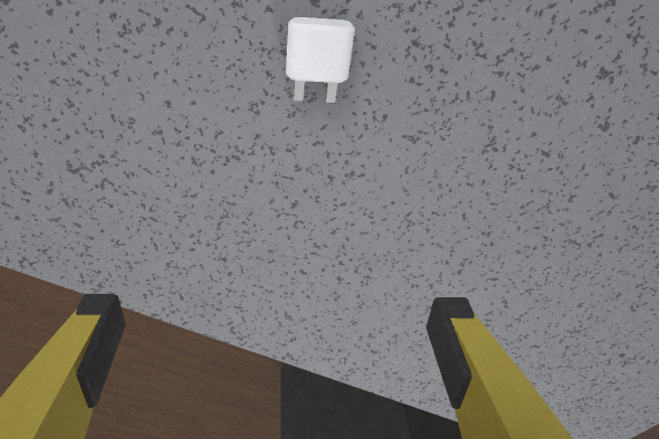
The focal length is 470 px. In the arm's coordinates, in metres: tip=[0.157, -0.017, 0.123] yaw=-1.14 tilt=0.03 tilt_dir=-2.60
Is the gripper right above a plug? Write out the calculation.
Plug: pixel (318, 53)
Going straight down, the gripper lands at: (279, 66)
Offset right in the picture ~ 0.024 m
Offset up in the picture ~ 0.016 m
Picture right, in the arm's axes = (cos(yaw), sin(yaw)) = (cos(-1.14), sin(-1.14)) = (0.418, -0.909)
Picture up, in the arm's axes = (-sin(yaw), cos(yaw)) = (0.909, 0.418)
Move = offset right * picture right + offset up * picture up = 0.024 * (0.418, -0.909) + 0.016 * (0.909, 0.418) = (0.025, -0.015) m
New position = tip + move = (0.157, -0.017) + (0.025, -0.015) = (0.182, -0.032) m
Length of the move = sqrt(0.025**2 + (-0.015)**2) = 0.029 m
Lined up (within 0.02 m)? 0.029 >= 0.02, so no
